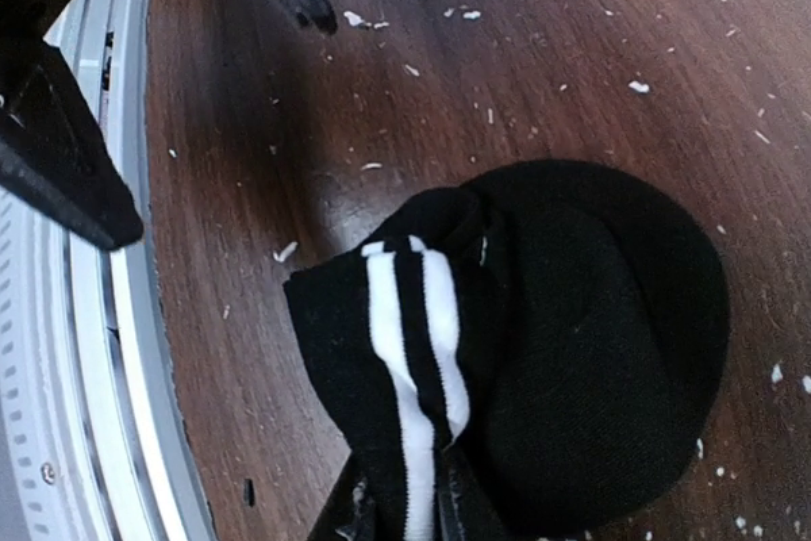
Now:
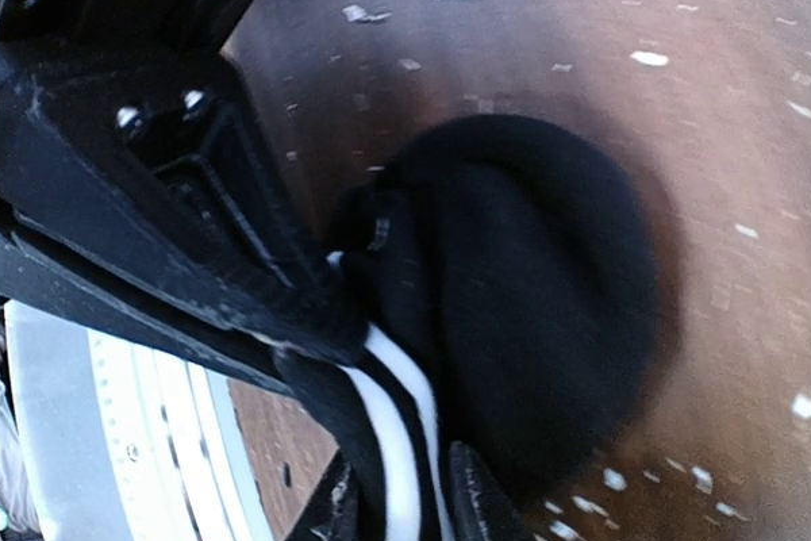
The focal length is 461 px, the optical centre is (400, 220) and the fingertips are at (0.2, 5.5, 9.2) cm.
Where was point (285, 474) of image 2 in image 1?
[248, 491]
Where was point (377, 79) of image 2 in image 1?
[375, 81]
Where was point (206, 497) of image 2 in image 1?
[138, 522]
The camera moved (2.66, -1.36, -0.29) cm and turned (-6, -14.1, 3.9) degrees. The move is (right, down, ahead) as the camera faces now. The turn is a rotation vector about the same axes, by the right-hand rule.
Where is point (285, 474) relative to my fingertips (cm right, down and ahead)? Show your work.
Same point in image 1: (248, 491)
Lens distortion: significant, but it mostly cancels in the depth
With the camera's turn undone = (248, 491) rotated by (6, 14.1, -3.9) degrees = (386, 425)
Shift in x = 386 − 285 = 101 px
Pixels from centre = 386 − 400 = -14 px
Depth = (focal length × move right − pixels from centre × move ahead) / shift = (461 × 2.66 − (-14) × (-0.29)) / 101 = (1226.26 − 4.06) / 101 = 1222.2 / 101 = 12.1 cm
Right of the camera ≈ -3.5 cm
Down from the camera ≈ 7.6 cm
From the fingertips = (right, down, depth) − fingertips = (-3.5, 7.6, 12.1) − (0.2, 5.5, 9.2) = (-3.7, 2.1, 2.9) cm
Between the fingers? no
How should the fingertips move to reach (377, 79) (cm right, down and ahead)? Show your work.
Same point in image 1: (375, 81)
Lens distortion: small
With the camera's turn undone = (375, 81) rotated by (6, 14.1, -3.9) degrees = (479, 22)
Shift in x = 479 − 377 = 102 px
Pixels from centre = 479 − 400 = 79 px
Depth = (focal length × move right − pixels from centre × move ahead) / shift = (461 × 2.66 − 79 × (-0.29)) / 102 = (1226.26 − (-22.91)) / 102 = 1249.17 / 102 = 12.2 cm
Right of the camera = (x − centre x) × depth / focal length = (377 − 400) × 12.2 / 461 = -0.6 cm
Down from the camera = (y − centre y) × depth / focal length = (79 − 220) × 12.2 / 461 = -3.7 cm
From the fingertips = (right, down, depth) − fingertips = (-0.6, -3.7, 12.2) − (0.2, 5.5, 9.2) = (-0.8, -9.2, 3.0) cm
Between the fingers? no
